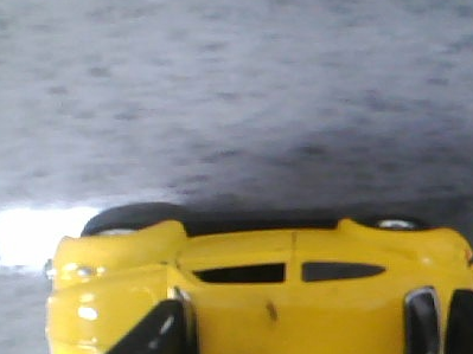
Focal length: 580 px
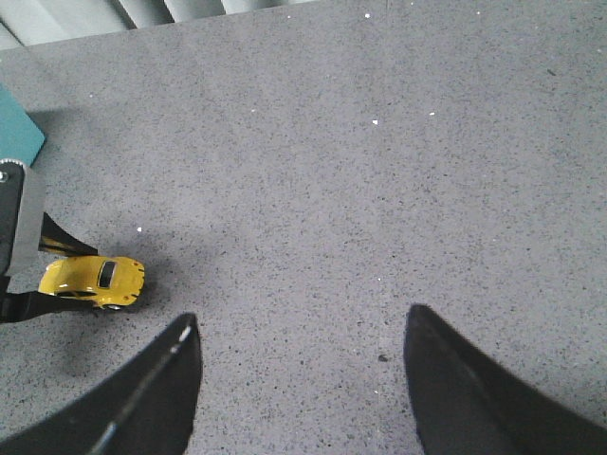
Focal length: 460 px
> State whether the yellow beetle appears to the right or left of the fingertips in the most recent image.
left
